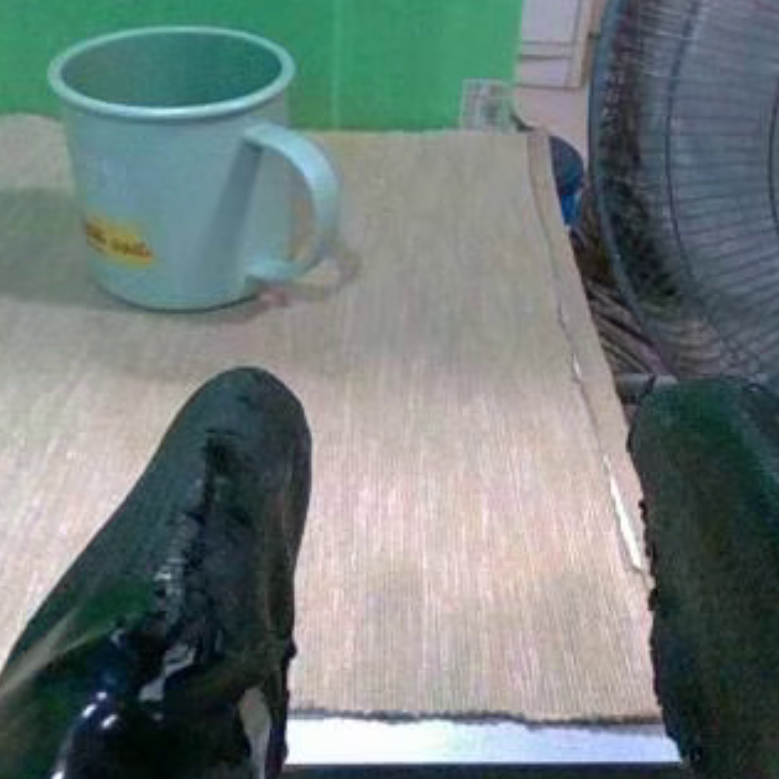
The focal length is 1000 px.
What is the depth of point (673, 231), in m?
0.530
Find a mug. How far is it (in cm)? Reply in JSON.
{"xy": [191, 169], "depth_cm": 31.9}
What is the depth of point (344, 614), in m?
0.247
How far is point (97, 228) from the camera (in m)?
0.343
